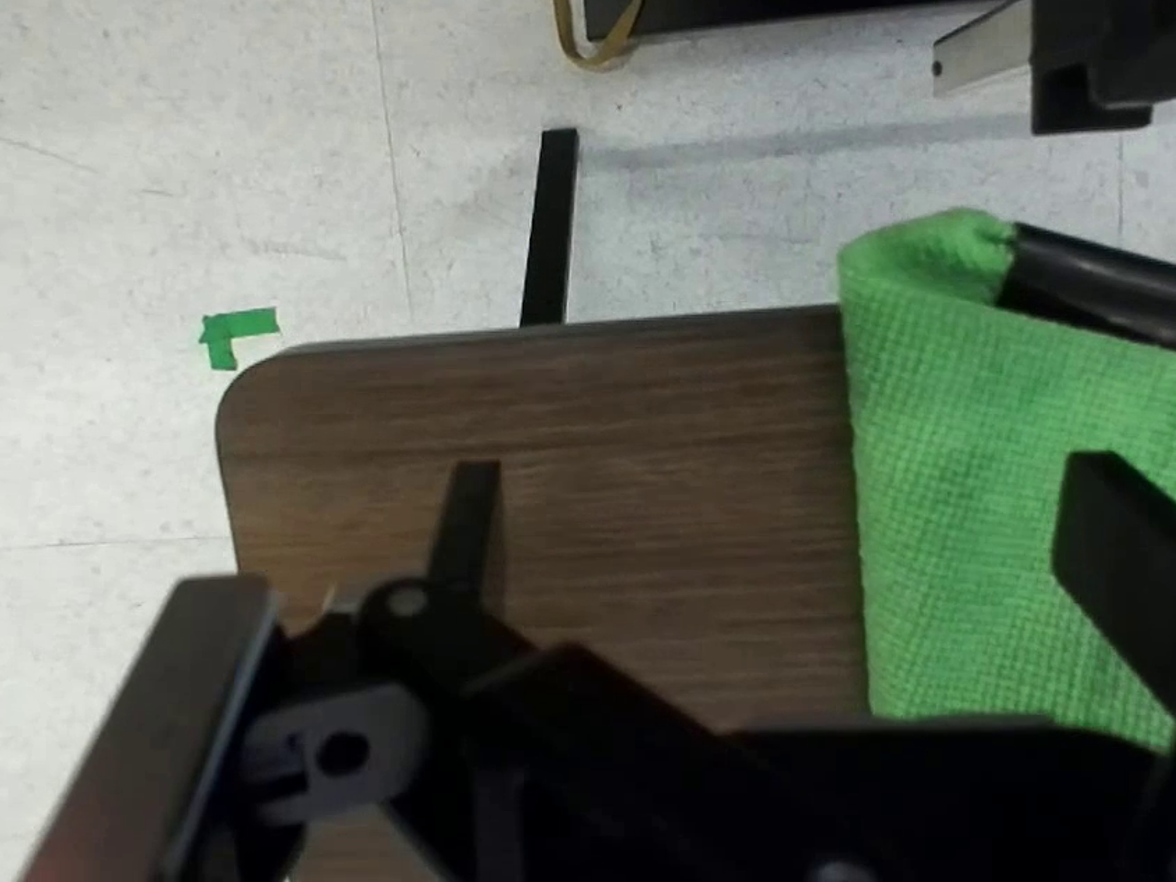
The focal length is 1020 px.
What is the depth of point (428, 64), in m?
0.878
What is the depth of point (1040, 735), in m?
0.094
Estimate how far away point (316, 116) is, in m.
0.897
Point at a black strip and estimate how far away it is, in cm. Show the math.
Position in the image: (1080, 284)
Edges: (1140, 341), (1161, 262)
Apparent size = sqrt((1161 - 1140)^2 + (341 - 262)^2) = 82 px
True size ≈ 1.4 cm
Depth = focal length * true size / apparent size = 1020 * 1.4 / 82 = 17.4 cm
